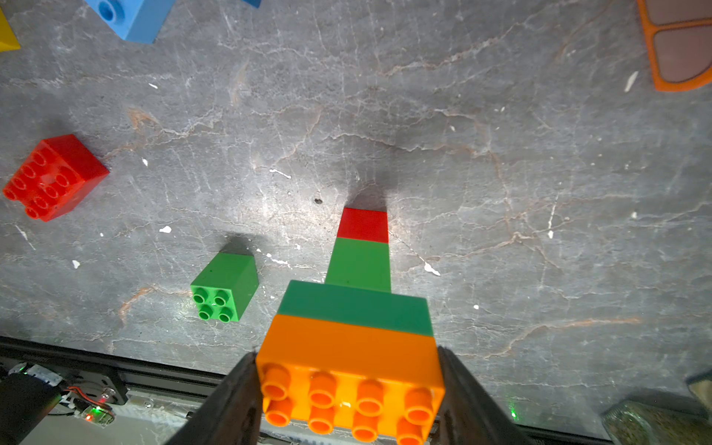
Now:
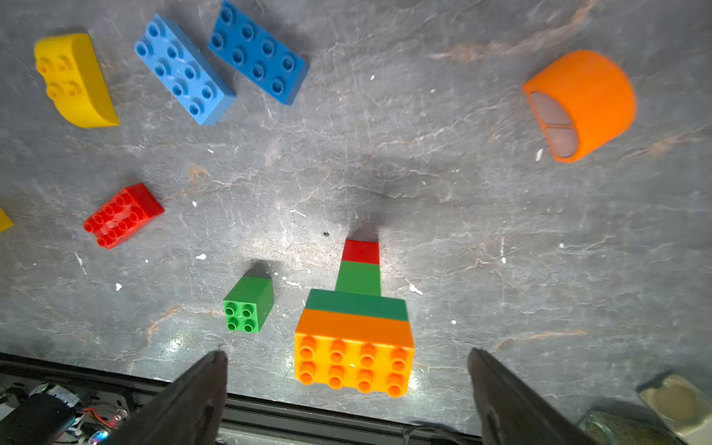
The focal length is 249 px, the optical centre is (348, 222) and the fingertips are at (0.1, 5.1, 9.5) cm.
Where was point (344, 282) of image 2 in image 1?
[338, 270]
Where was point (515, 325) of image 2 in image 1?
[552, 311]
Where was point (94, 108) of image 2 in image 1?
out of view
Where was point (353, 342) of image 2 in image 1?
[348, 375]
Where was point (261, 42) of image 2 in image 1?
out of view
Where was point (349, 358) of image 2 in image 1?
[341, 396]
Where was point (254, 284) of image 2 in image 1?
[231, 264]
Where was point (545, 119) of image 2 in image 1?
[656, 18]
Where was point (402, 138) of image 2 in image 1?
[424, 59]
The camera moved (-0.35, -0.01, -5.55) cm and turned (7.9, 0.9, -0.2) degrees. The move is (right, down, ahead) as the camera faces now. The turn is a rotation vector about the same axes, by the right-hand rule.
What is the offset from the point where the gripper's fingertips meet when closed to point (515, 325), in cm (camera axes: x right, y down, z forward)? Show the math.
In image 1: (552, 311)
Lens distortion: small
Without the rotation = (552, 311) rotated by (-7.9, -0.9, 0.2) degrees = (557, 351)
Shift in x = 557 - 515 = 42 px
Pixels from centre = 557 - 348 = 209 px
Depth = (focal length * move right - pixels from centre * move ahead) / shift = (249 * (-0.35) - 209 * (-5.55)) / 42 = (-87.15 - (-1159.95)) / 42 = 1072.8 / 42 = 25.5 cm
Right of the camera ~ 17.1 cm
Down from the camera ~ 9.9 cm
Offset = (right, down, depth) - fingertips = (17.1, 9.9, 25.5) - (0.1, 5.1, 9.5) = (17.0, 4.8, 16.0) cm
If I closed now, would that point be between the fingertips? no
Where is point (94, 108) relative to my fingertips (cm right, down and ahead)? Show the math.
In image 1: out of view, so can't triangulate
Estimated depth ~ 19.9 cm
Right of the camera ~ -20.4 cm
Down from the camera ~ -8.5 cm
Offset = (right, down, depth) - fingertips = (-20.4, -8.5, 19.9) - (0.1, 5.1, 9.5) = (-20.5, -13.6, 10.4) cm
If I closed now, would that point be between the fingertips? no
